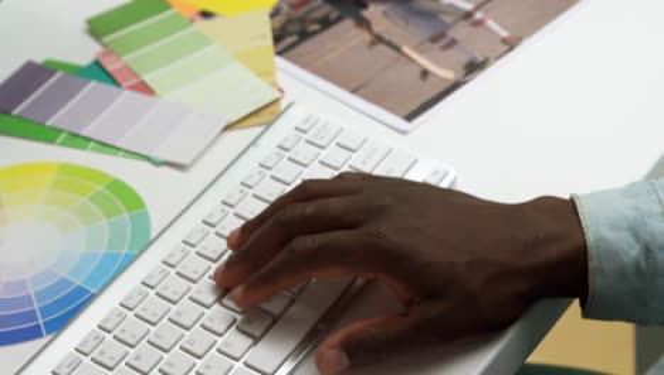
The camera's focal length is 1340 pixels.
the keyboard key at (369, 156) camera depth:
74.8 cm
